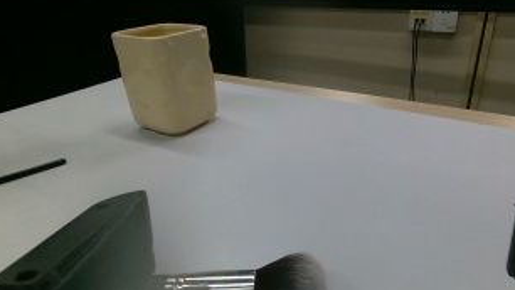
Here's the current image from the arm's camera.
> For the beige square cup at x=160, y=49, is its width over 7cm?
yes
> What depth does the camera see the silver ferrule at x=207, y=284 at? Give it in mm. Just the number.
203
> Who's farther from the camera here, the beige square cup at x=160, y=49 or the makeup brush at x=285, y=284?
beige square cup
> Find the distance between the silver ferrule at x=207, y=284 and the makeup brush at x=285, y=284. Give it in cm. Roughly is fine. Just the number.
5
